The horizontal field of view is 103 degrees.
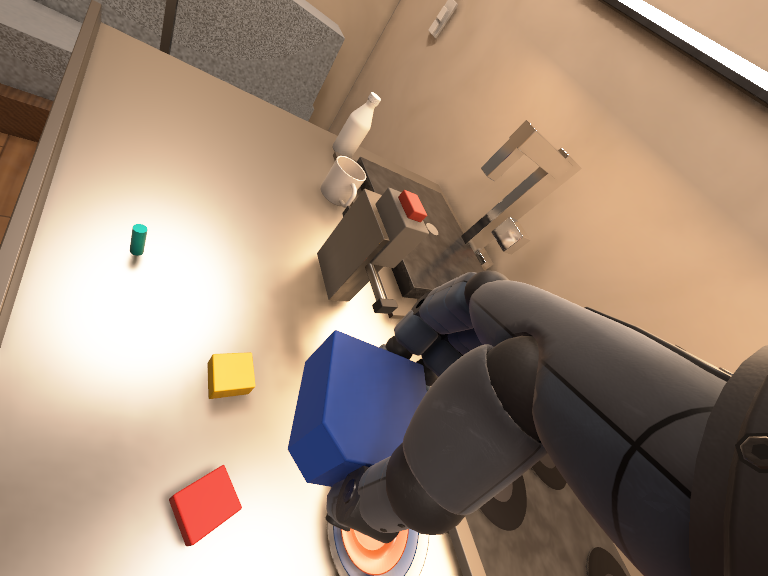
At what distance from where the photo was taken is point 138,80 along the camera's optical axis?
0.63 m

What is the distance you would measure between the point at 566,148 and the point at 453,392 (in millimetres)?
1189

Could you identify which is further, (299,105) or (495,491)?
(299,105)

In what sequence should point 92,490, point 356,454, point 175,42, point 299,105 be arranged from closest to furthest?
point 356,454 < point 92,490 < point 175,42 < point 299,105

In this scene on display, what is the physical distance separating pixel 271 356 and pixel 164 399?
0.14 metres

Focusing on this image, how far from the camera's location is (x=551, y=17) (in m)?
1.07

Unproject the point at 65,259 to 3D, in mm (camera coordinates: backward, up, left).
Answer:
(-384, 36, 399)

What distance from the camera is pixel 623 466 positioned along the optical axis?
0.04 m

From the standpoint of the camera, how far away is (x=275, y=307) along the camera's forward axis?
1.727 ft

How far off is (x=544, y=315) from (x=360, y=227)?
493mm

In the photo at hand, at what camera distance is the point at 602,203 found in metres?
0.91

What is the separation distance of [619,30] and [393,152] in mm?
997

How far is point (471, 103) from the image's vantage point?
1.30 metres

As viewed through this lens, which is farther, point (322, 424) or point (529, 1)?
point (529, 1)

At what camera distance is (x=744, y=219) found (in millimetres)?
693

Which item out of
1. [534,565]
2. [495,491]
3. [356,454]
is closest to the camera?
[495,491]

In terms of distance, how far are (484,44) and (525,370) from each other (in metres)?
1.64

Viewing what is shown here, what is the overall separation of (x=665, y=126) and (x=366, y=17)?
1707mm

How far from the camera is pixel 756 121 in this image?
69.3cm

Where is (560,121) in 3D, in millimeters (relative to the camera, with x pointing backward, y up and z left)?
(-1018, 552, -586)

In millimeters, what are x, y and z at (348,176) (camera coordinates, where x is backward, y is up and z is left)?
(-743, 270, 86)

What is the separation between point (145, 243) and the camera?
0.46 meters

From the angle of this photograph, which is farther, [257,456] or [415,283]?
[415,283]
